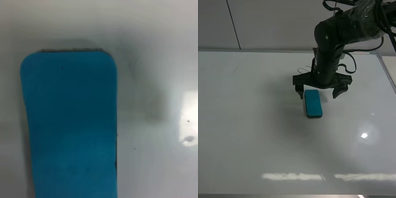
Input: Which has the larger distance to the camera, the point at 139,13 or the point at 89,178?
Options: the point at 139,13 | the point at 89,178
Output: the point at 89,178
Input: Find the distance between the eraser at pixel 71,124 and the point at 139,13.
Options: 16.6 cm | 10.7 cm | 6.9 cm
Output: 6.9 cm
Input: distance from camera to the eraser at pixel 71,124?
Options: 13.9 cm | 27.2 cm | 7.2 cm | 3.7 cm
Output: 13.9 cm
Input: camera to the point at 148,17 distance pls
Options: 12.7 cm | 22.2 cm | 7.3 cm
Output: 12.7 cm
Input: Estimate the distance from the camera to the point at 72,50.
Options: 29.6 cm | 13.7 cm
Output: 13.7 cm
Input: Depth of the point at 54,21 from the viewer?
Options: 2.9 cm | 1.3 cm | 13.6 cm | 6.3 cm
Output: 13.6 cm
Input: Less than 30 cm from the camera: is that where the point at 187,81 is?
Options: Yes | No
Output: Yes
